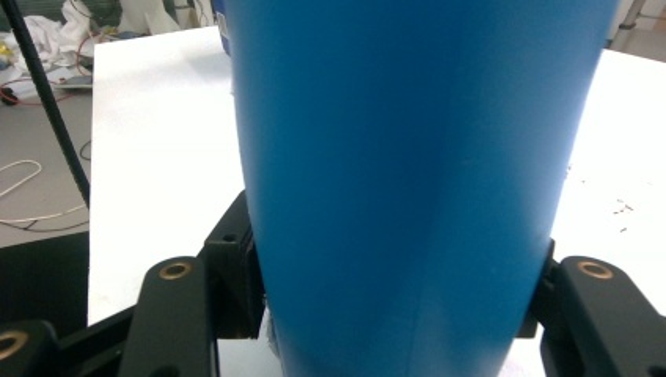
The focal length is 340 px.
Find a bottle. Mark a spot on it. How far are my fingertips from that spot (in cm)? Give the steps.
Where the fingertips would meet: pixel (359, 208), depth ≈ 11.2 cm
Bottle: pixel (401, 181), depth ≈ 4.8 cm
Ahead = object depth - fingertip depth = 4.8 - 11.2 = -6.4 cm
Right of the fingertips ≈ 0.1 cm
Down from the fingertips ≈ -0.8 cm
Distance = √(ahead² + right² + down²) = √((-6.4)² + 0.1² + (-0.8)²) = 6.5 cm
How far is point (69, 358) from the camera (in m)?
0.062
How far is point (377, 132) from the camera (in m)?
0.045
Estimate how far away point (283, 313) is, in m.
0.071
